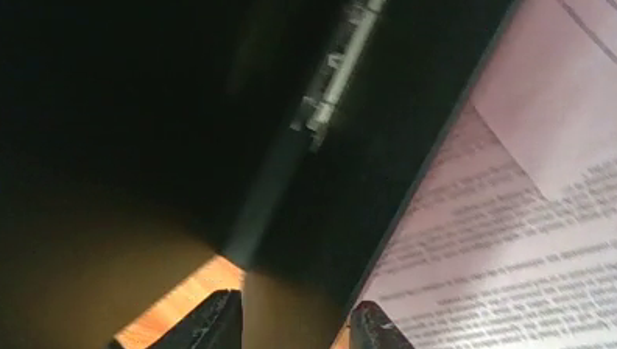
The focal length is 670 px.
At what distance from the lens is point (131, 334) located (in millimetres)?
488

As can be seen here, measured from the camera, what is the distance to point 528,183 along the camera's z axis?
0.921ft

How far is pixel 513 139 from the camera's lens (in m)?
0.286

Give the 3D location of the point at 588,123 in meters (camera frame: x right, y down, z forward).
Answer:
(0.111, -0.020, 0.264)

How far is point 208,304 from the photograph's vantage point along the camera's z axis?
0.132 metres

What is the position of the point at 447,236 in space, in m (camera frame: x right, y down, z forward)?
(0.065, 0.029, 0.308)

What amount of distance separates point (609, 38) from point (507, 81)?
1.76 inches

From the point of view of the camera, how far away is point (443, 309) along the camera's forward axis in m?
0.309

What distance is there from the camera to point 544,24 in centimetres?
27.7

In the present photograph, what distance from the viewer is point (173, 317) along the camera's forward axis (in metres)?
0.455

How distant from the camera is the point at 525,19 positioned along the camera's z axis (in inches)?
11.14

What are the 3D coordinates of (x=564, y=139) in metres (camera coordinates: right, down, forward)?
(0.104, -0.014, 0.270)

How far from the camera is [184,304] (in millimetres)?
445

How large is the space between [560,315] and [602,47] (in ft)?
0.354
